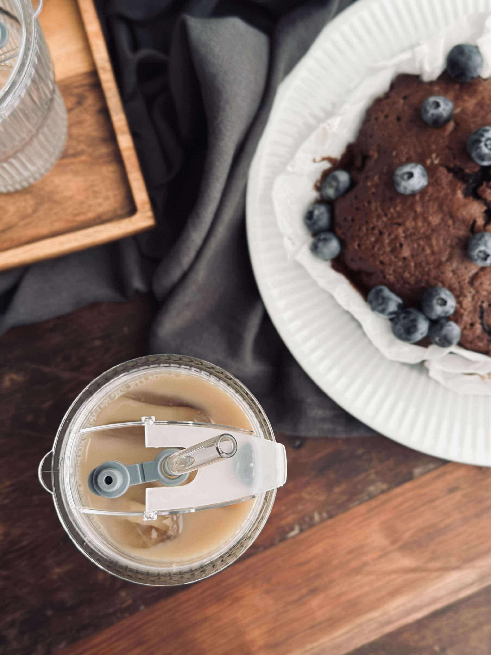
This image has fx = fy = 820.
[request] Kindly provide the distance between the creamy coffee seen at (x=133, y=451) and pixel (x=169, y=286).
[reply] Around 9.6 centimetres.
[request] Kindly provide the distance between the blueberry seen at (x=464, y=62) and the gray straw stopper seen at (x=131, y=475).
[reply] Around 21.3 centimetres.
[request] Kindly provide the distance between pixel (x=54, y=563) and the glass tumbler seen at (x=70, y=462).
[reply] Around 9.1 centimetres.
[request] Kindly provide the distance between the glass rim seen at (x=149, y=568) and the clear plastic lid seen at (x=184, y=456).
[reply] Around 5.3 centimetres.
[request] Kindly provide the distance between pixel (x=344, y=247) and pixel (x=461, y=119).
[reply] Around 7.3 centimetres.
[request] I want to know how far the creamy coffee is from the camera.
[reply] Around 31.4 centimetres.
